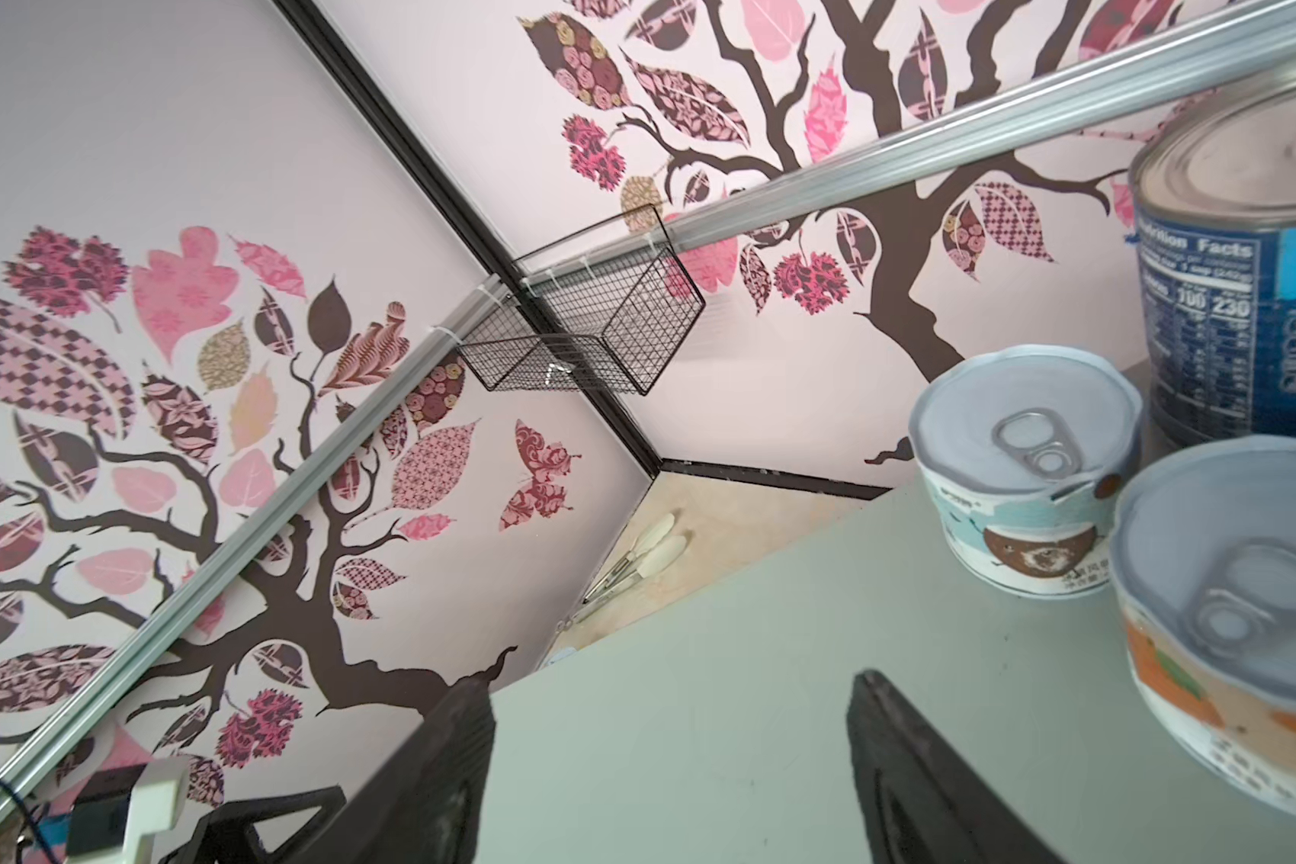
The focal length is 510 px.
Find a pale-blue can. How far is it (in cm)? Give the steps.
Location: (1022, 482)
Edges: (988, 582), (1045, 345)
Apparent size = √((1045 - 988)² + (582 - 345)²) = 244 px
True size ≈ 9.4 cm
Depth = focal length × true size / apparent size = 510 × 9.4 / 244 = 19.6 cm
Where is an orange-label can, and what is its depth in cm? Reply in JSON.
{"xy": [1262, 632], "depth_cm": 12.4}
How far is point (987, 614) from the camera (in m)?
0.21
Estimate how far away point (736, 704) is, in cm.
24.4
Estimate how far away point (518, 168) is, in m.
0.67
